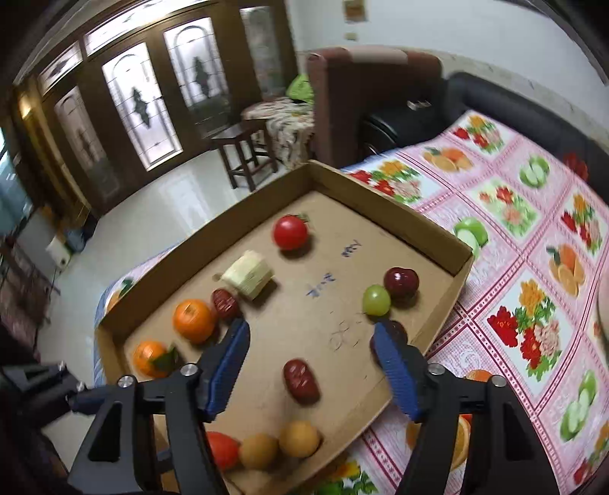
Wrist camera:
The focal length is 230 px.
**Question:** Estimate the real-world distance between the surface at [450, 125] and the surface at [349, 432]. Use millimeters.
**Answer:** 1521 mm.

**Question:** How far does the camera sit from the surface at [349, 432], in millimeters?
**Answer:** 110 mm.

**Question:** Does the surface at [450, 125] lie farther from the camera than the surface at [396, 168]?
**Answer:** Yes.

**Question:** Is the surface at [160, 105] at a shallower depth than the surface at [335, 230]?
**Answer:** No.

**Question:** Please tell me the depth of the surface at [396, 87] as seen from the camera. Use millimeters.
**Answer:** 1028 mm.

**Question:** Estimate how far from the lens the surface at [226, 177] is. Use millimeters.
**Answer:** 1997 mm.

